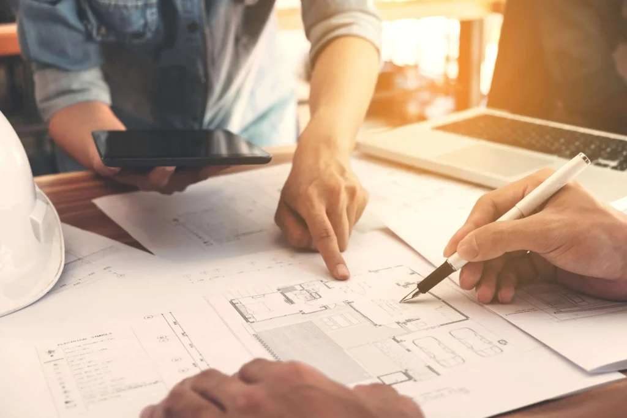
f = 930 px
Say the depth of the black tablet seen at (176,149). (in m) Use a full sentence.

Seen from the camera, the black tablet seen at (176,149) lies at a depth of 0.942 m.

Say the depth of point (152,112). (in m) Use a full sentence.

Seen from the camera, point (152,112) lies at a depth of 1.349 m.

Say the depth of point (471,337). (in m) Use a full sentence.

Seen from the camera, point (471,337) lies at a depth of 0.777 m.

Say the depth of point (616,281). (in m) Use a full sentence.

Seen from the camera, point (616,281) lies at a depth of 0.811 m.

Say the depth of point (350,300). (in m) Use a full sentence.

Seen from the camera, point (350,300) lies at a depth of 0.833 m.

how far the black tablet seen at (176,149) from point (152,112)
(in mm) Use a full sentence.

The Euclidean distance from the black tablet seen at (176,149) to point (152,112) measures 425 mm.

